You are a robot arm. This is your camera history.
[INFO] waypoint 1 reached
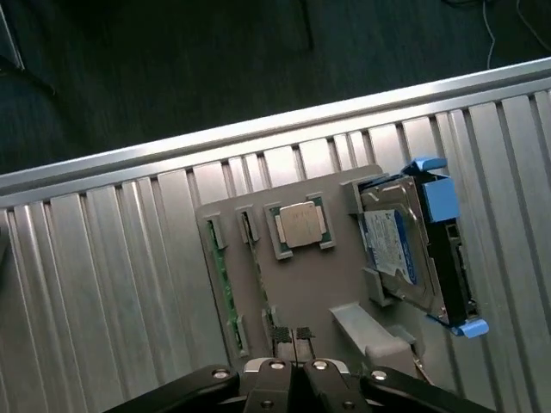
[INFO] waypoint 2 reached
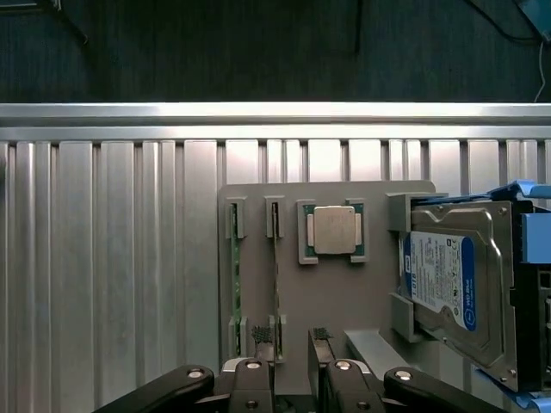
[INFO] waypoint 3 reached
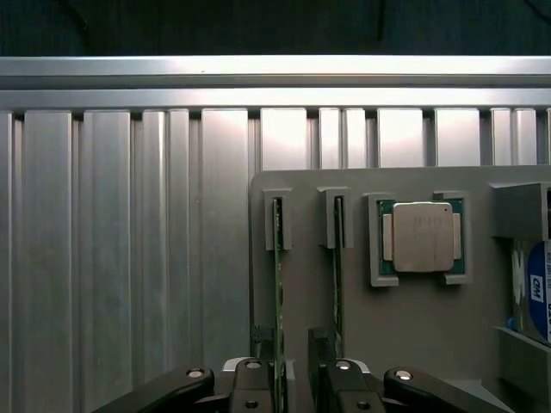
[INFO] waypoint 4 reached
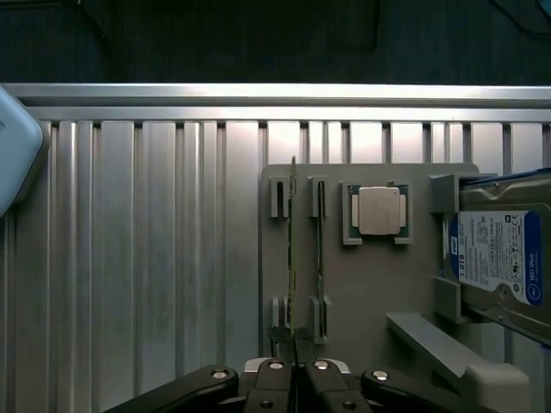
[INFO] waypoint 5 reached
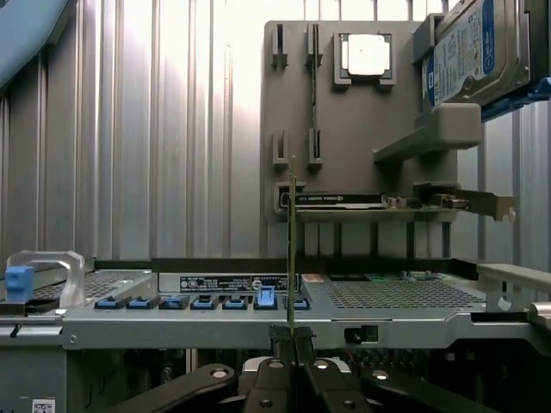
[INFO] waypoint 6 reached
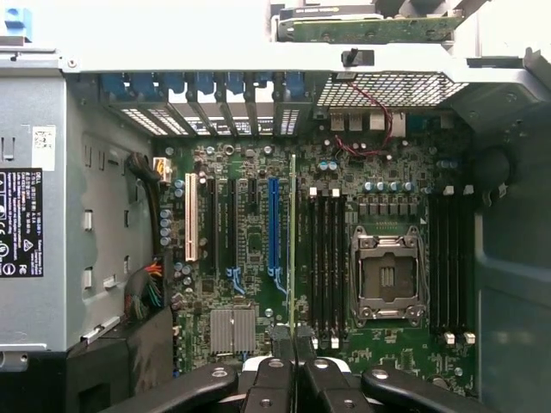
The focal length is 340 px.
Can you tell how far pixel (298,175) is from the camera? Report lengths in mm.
348 millimeters

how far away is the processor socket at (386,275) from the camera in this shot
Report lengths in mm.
345 millimeters

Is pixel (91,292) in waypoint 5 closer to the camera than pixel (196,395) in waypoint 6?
no

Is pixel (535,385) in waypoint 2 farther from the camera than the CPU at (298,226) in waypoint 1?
no

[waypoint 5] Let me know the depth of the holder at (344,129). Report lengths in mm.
358 millimeters

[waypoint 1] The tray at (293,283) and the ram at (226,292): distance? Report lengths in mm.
71 millimeters

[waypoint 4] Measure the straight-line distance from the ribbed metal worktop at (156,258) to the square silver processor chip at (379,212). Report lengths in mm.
211 millimeters

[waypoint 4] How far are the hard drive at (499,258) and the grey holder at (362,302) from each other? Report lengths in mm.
122 millimeters

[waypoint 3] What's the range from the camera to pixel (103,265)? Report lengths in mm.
226 millimeters

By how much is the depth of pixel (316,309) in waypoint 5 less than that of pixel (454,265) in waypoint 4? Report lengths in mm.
73 millimeters

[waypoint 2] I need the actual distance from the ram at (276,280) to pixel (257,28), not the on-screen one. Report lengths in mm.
1123 millimeters

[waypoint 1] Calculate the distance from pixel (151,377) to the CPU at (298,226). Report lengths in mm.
228 millimeters

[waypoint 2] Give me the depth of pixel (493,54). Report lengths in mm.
1228 millimeters

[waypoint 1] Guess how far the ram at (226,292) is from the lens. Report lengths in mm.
340 millimeters

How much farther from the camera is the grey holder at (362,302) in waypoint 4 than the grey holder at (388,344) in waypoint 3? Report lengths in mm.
96 millimeters

